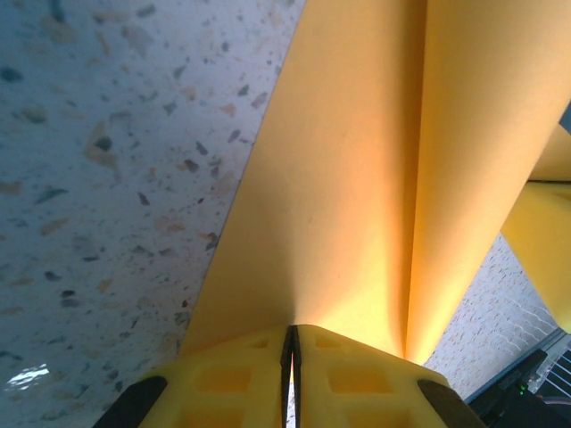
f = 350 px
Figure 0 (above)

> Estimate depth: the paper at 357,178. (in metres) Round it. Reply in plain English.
The camera's distance to the paper at 357,178 comes out to 0.08 m.
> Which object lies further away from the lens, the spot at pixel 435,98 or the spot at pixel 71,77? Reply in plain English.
Of the spot at pixel 435,98 and the spot at pixel 71,77, the one farther from the camera is the spot at pixel 435,98.
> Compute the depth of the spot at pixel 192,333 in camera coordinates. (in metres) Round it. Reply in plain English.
From the viewpoint of this photo, the spot at pixel 192,333 is 0.07 m away.
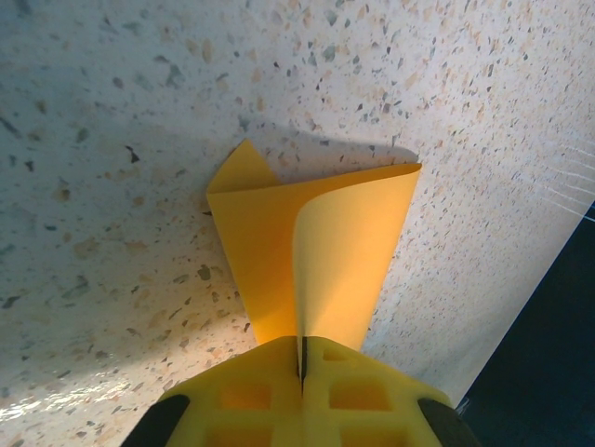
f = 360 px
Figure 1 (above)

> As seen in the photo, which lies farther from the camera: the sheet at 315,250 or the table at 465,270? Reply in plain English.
Of the sheet at 315,250 and the table at 465,270, the more distant from the viewpoint is the table.
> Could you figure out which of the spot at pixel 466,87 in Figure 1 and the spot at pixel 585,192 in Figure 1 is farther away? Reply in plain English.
Seen from the camera, of the spot at pixel 466,87 in Figure 1 and the spot at pixel 585,192 in Figure 1 the further one is the spot at pixel 585,192 in Figure 1.
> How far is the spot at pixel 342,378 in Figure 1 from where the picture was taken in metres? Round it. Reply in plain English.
Looking through the camera, the spot at pixel 342,378 in Figure 1 is about 0.07 m away.
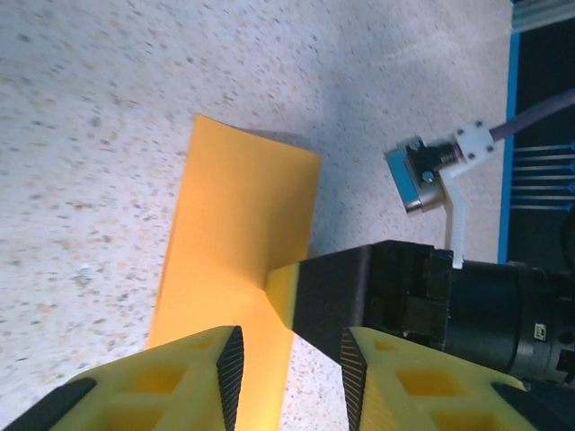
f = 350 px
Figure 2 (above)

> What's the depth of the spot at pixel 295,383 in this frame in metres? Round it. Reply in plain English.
From the viewpoint of this photo, the spot at pixel 295,383 is 0.26 m away.
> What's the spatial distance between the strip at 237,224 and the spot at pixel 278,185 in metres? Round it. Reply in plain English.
The 3D distance between the strip at 237,224 and the spot at pixel 278,185 comes to 0.04 m.
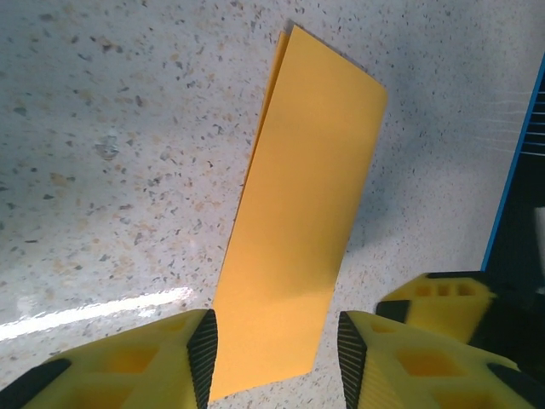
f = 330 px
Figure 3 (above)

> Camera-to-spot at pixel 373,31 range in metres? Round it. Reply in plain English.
The spot at pixel 373,31 lies at roughly 0.20 m from the camera.
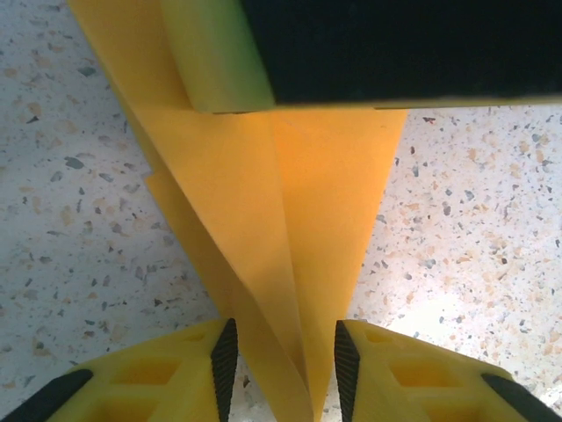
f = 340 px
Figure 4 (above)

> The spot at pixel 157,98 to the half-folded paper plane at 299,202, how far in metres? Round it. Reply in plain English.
The half-folded paper plane at 299,202 lies at a distance from the spot at pixel 157,98 of about 0.05 m.
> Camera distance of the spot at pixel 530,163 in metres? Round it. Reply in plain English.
The spot at pixel 530,163 lies at roughly 0.12 m from the camera.
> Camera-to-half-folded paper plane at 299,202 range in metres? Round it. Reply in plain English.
The half-folded paper plane at 299,202 appears at a camera distance of 0.10 m.
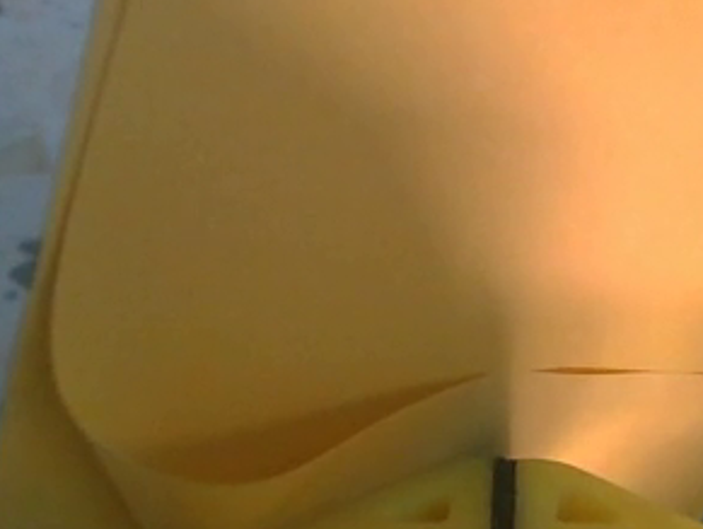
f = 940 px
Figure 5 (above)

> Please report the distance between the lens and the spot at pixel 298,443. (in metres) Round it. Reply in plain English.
By my estimate, the spot at pixel 298,443 is 0.08 m from the camera.
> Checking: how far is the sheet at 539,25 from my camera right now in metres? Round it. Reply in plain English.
The sheet at 539,25 sits 0.07 m from the camera.
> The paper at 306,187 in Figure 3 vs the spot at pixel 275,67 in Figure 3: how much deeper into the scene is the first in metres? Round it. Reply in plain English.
The depth of the paper at 306,187 in Figure 3 exceeds that of the spot at pixel 275,67 in Figure 3 by 0.04 m.
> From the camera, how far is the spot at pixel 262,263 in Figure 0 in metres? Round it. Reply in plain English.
Along the camera's viewing axis, the spot at pixel 262,263 in Figure 0 is 0.07 m out.
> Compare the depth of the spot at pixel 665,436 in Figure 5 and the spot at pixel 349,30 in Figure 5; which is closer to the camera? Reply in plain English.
Looking at the spot at pixel 665,436 in Figure 5 and the spot at pixel 349,30 in Figure 5, what sits nearer the lens is the spot at pixel 349,30 in Figure 5.
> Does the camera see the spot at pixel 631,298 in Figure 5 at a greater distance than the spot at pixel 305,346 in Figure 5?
Yes.
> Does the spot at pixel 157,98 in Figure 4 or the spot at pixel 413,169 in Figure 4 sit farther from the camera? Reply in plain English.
Comparing the spot at pixel 413,169 in Figure 4 and the spot at pixel 157,98 in Figure 4, the more distant object is the spot at pixel 413,169 in Figure 4.
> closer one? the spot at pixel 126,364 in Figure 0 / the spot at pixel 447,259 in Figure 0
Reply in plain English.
From the camera's viewpoint, the closer of the spot at pixel 126,364 in Figure 0 and the spot at pixel 447,259 in Figure 0 is the spot at pixel 126,364 in Figure 0.
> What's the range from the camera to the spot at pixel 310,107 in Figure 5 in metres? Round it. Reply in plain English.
The range from the camera to the spot at pixel 310,107 in Figure 5 is 0.06 m.
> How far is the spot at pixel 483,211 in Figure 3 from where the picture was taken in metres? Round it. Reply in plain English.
The spot at pixel 483,211 in Figure 3 has a depth from the camera of 0.51 m.
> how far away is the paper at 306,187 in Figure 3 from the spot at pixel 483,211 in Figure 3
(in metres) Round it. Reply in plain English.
The Euclidean distance from the spot at pixel 483,211 in Figure 3 to the paper at 306,187 in Figure 3 measures 0.44 m.
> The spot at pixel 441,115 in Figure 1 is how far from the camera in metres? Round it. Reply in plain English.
The camera's distance to the spot at pixel 441,115 in Figure 1 comes out to 0.12 m.
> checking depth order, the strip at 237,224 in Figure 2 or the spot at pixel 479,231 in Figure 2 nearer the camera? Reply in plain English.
Comparing the strip at 237,224 in Figure 2 and the spot at pixel 479,231 in Figure 2, the smaller distance from the camera belongs to the strip at 237,224 in Figure 2.
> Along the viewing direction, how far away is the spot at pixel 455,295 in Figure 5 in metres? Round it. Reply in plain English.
The distance from the camera to the spot at pixel 455,295 in Figure 5 is 0.08 m.
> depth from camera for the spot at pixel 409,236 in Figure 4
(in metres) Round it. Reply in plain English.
The spot at pixel 409,236 in Figure 4 is at a depth of 0.11 m.
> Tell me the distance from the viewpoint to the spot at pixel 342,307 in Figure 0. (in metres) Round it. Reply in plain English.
From where the picture was taken, the spot at pixel 342,307 in Figure 0 is about 0.10 m away.
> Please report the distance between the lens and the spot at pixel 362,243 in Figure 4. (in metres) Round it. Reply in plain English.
Seen from the camera, the spot at pixel 362,243 in Figure 4 lies at a depth of 0.11 m.
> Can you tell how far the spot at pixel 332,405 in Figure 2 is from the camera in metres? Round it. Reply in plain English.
By my estimate, the spot at pixel 332,405 in Figure 2 is 0.29 m from the camera.
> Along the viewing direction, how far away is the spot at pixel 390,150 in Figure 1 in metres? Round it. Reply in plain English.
In camera coordinates, the spot at pixel 390,150 in Figure 1 has a depth of 0.11 m.
